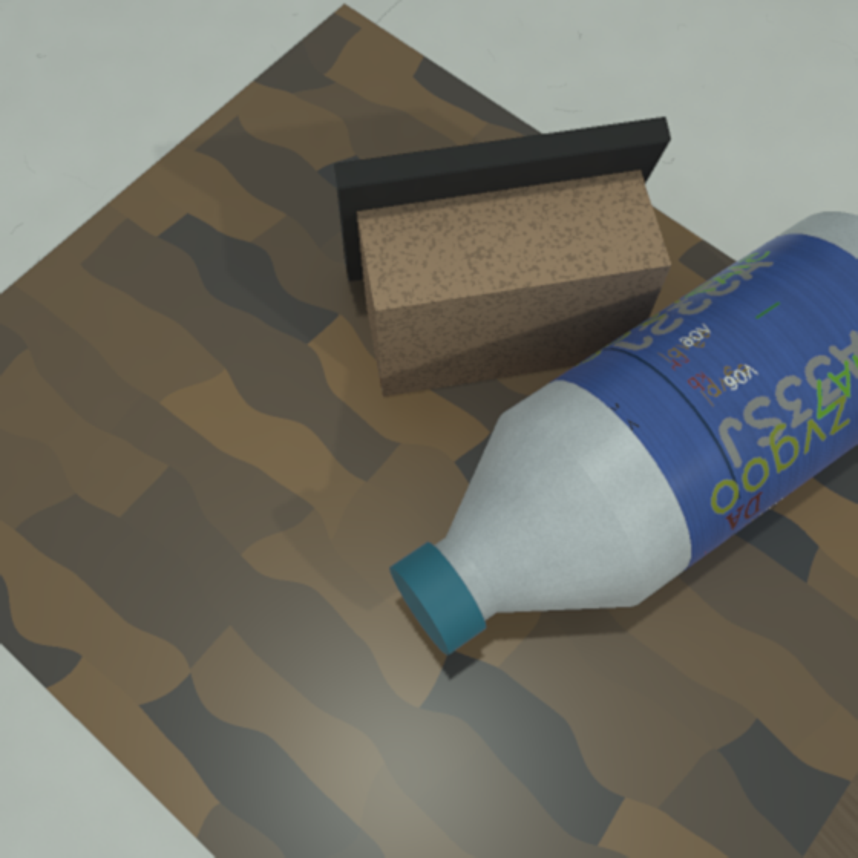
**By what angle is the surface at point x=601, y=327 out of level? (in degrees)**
90

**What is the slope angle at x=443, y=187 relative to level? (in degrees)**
78

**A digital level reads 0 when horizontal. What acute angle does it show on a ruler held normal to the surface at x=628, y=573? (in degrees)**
26

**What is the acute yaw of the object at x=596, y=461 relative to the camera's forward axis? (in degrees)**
54

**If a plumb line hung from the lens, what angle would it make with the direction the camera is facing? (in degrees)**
23

